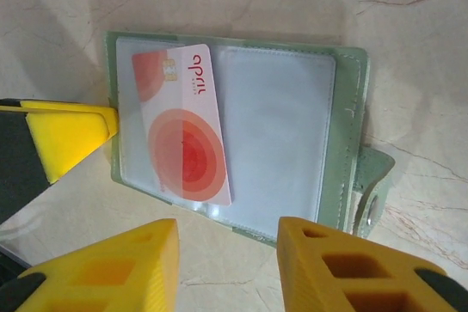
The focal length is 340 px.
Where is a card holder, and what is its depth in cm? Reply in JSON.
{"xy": [291, 99], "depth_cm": 15.3}
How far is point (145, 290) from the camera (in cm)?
6.1
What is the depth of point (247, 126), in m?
0.167
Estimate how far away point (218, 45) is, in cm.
16.9
